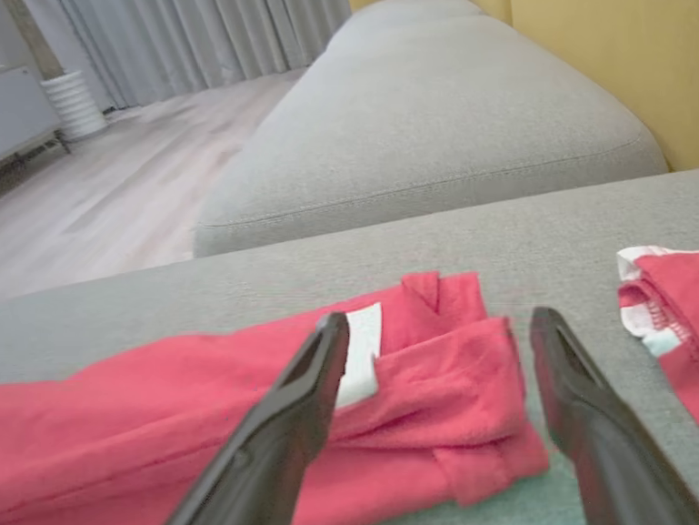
[request] please estimate depth for the spot at (105, 81)
A. 7.7 ft B. 12.2 ft
[reply] B
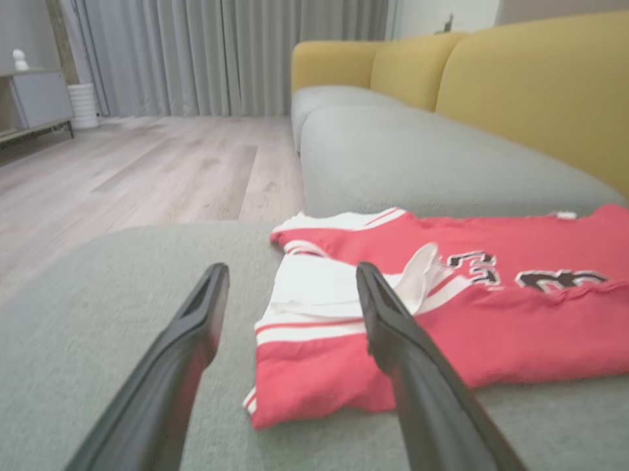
[request] please estimate depth for the spot at (274, 103)
A. 11.3 ft B. 21.5 ft
[reply] A
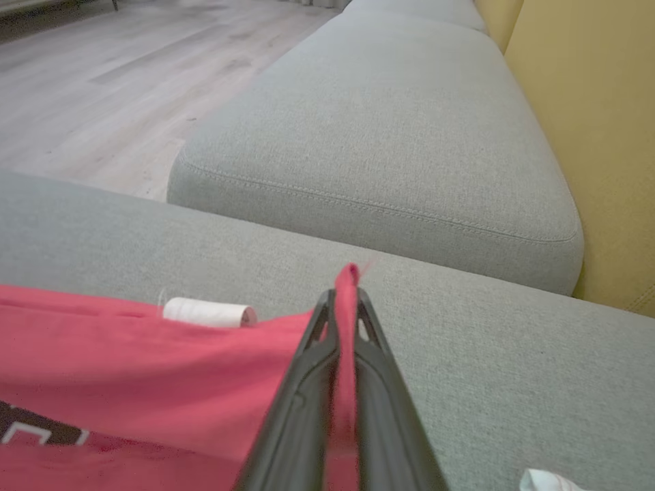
[request] please estimate depth for the spot at (109, 176)
A. 1.7 ft B. 3.2 ft
[reply] B
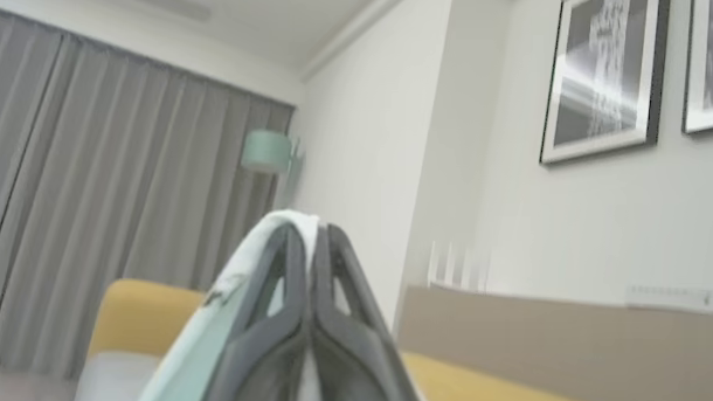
[request] please estimate depth for the spot at (376, 223)
A. 7.7 ft B. 16.9 ft
[reply] A
